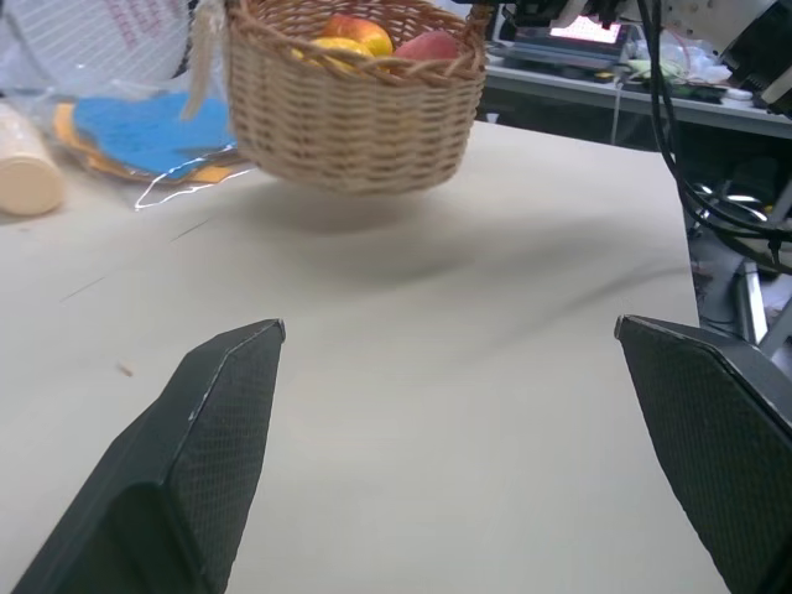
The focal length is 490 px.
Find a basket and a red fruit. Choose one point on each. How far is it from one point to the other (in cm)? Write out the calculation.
Basket: at (339, 120), depth ≈ 31.1 cm
Red fruit: at (436, 43), depth ≈ 36.9 cm
Difference in the image plane ≈ 10.4 cm
Depth difference = 36.9 - 31.1 = 5.8 cm
Distance = √(difference in the image plane² + depth difference²) = √(10.4² + 5.8²) = 11.9 cm
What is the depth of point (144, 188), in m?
0.43
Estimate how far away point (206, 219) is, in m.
0.39
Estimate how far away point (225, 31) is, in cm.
31.8
